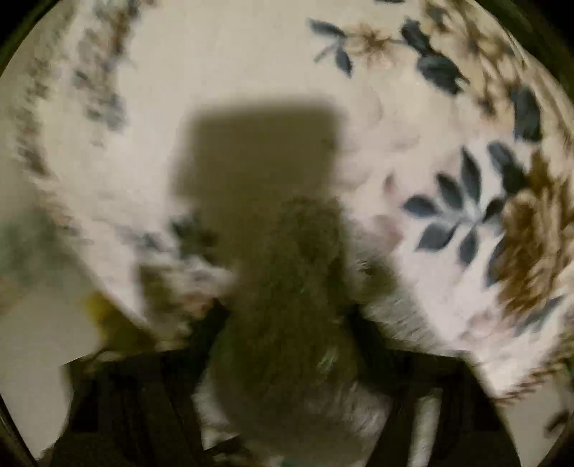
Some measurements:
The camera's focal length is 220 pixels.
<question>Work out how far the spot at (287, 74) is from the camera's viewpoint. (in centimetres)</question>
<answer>11.9 centimeters</answer>
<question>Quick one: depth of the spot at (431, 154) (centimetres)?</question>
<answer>11.6 centimeters</answer>
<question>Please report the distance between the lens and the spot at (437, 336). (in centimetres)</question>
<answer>16.1 centimeters</answer>
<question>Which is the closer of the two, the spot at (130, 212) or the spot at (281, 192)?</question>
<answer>the spot at (281, 192)</answer>
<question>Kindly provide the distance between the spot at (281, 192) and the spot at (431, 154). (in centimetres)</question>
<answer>11.0 centimeters</answer>
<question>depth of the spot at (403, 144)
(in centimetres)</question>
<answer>11.9 centimeters</answer>
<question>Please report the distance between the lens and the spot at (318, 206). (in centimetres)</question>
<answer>14.8 centimeters</answer>
